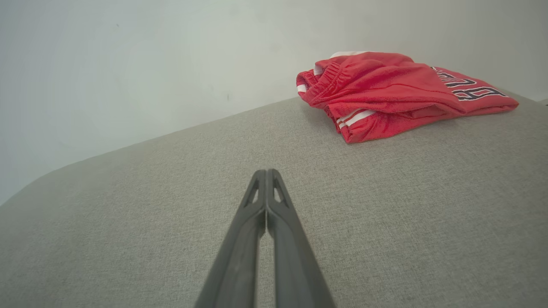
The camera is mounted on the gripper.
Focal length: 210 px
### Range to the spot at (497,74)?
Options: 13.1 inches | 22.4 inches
22.4 inches

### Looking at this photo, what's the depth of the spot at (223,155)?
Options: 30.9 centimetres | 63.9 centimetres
30.9 centimetres

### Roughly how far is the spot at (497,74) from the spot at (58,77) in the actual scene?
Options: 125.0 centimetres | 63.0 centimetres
125.0 centimetres

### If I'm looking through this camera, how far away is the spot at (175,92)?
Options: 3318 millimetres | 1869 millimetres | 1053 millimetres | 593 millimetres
593 millimetres

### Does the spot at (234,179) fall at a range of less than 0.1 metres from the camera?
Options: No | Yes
No

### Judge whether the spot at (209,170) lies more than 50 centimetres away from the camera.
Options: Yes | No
No

